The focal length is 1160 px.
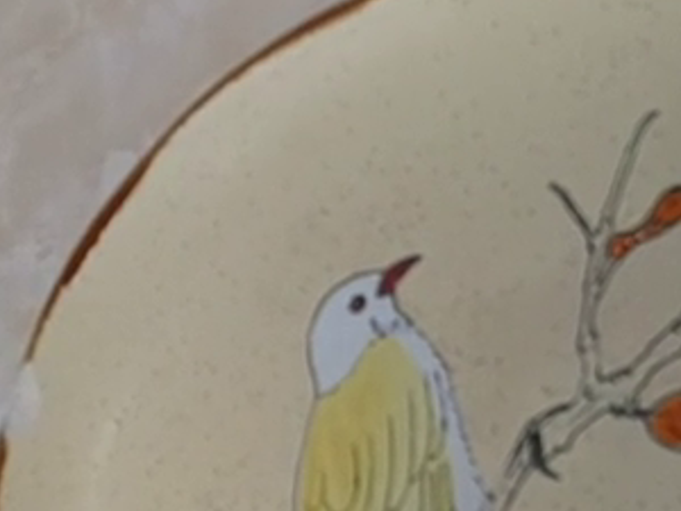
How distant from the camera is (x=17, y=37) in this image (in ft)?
1.203

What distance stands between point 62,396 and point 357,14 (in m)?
0.096

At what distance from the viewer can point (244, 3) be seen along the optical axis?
32.2 cm

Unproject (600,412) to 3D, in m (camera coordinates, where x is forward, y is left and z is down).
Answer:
(0.172, -0.039, 0.023)

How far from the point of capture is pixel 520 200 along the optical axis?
194 millimetres

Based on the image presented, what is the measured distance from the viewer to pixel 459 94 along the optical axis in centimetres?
20.3

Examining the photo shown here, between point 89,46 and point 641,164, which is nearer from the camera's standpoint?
point 641,164

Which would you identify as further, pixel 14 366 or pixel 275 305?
pixel 14 366

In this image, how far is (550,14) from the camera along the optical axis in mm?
192

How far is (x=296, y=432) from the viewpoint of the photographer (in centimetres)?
20.7

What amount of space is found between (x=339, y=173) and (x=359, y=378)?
39mm

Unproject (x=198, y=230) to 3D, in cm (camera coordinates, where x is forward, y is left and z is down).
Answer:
(22.7, 2.8, -0.5)

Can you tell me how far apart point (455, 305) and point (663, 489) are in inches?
1.97

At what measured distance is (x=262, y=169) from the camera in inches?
8.77

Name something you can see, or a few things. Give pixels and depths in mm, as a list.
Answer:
- round cream plate [545, 471]: 174 mm

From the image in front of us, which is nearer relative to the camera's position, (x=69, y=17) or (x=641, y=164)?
(x=641, y=164)

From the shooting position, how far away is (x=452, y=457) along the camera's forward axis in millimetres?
184

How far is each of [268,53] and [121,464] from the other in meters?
0.086
